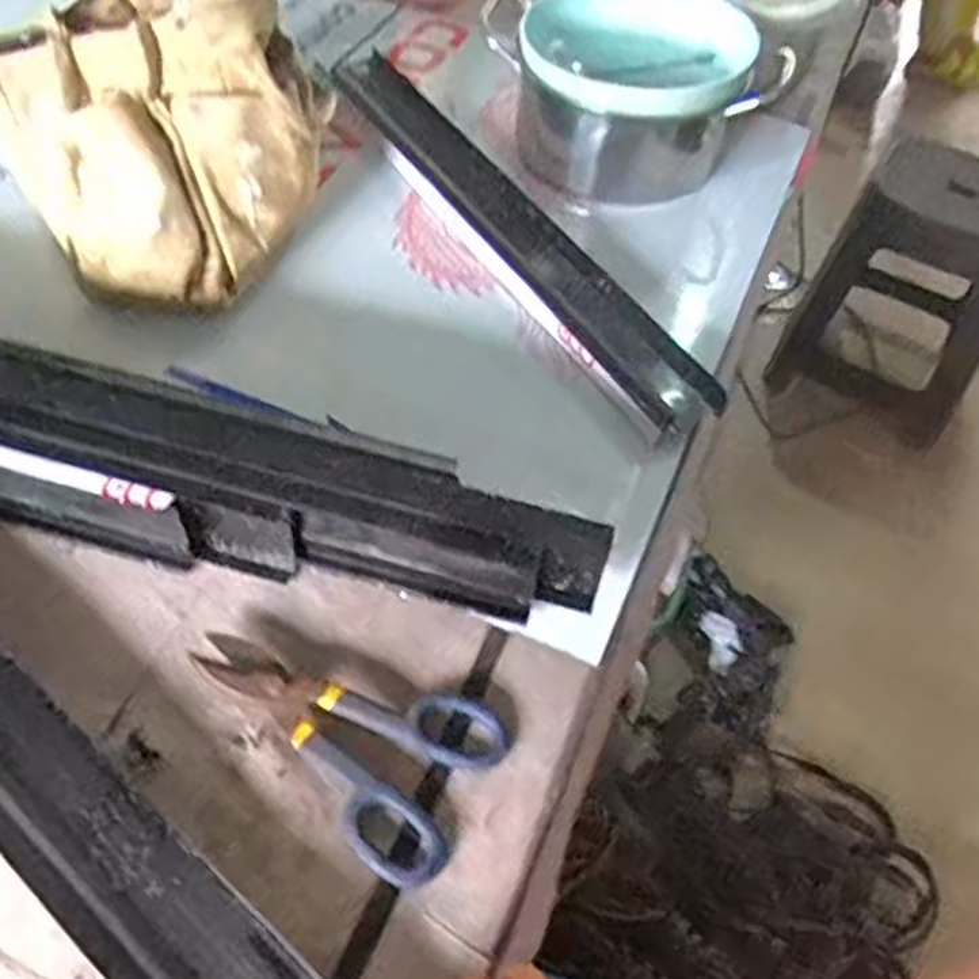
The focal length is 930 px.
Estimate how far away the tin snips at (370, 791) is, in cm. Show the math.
Endpoints: (209, 632), (421, 886)
Physical size ~ 19.9 cm
Size in pixels = sqrt((421 - 209)**2 + (886 - 632)**2) = 331 px
Depth = focal length * physical size / size in pixels = 930 * 19.9 / 331 = 55.9 cm
